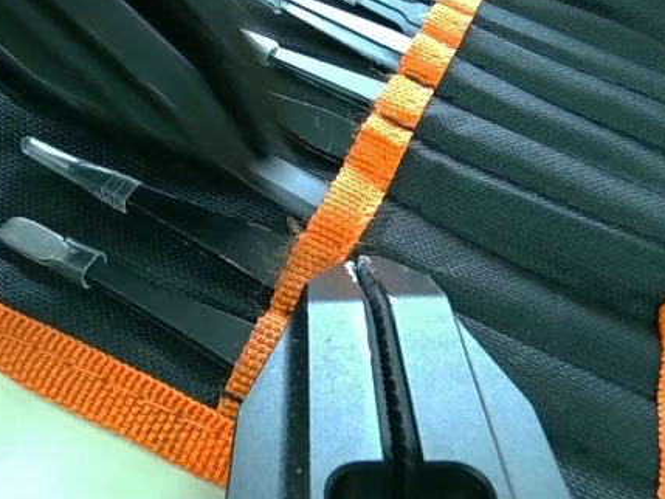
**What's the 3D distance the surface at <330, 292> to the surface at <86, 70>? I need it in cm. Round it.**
5 cm.

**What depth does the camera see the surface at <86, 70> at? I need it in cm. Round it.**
9 cm.

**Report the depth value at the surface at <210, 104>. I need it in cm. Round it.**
10 cm.

